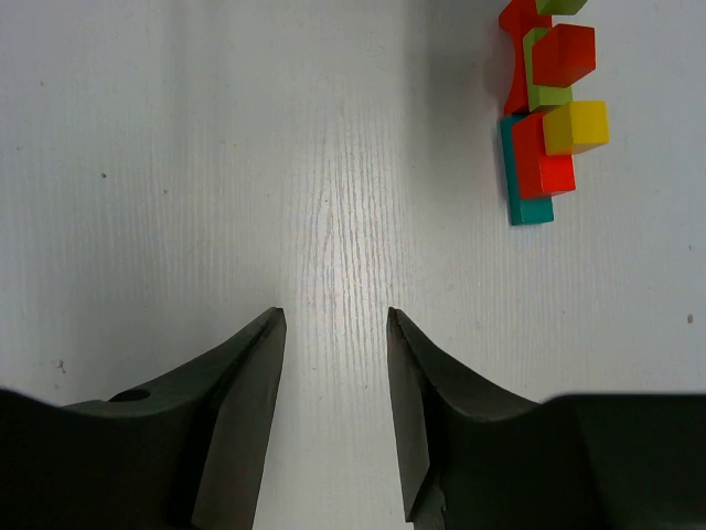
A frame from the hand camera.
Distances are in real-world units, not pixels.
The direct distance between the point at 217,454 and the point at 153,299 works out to 19.4 cm.
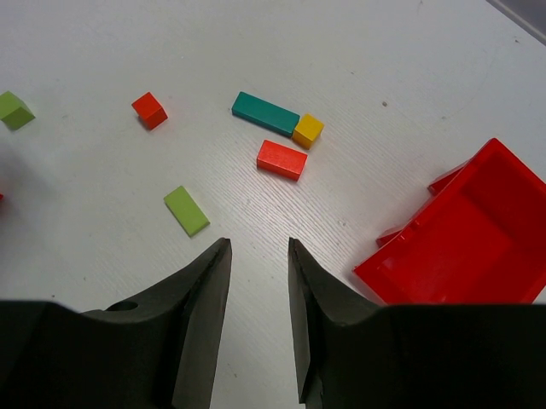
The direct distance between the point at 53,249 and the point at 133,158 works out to 12.7 cm.
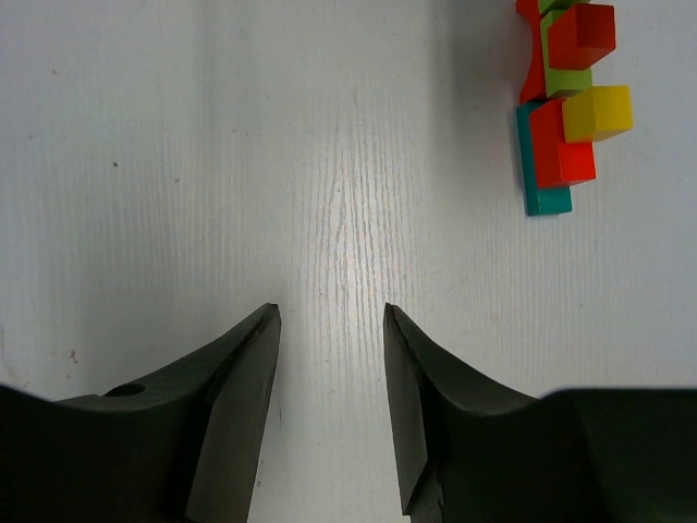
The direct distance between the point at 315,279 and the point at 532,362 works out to 15.7 cm.
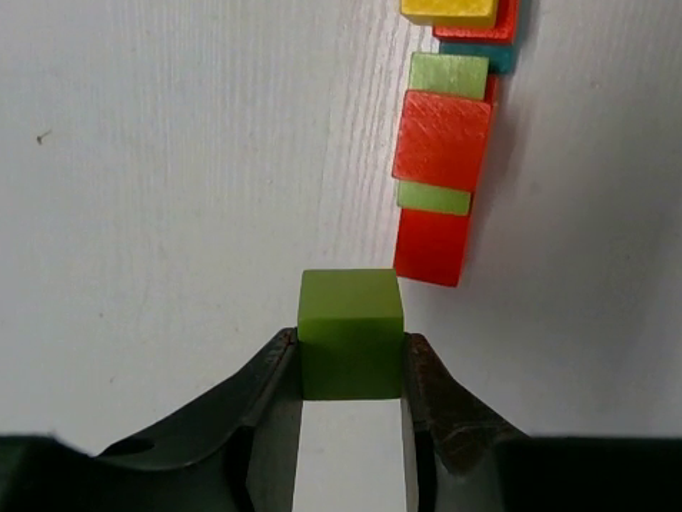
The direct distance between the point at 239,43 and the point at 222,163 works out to 4.9 cm.
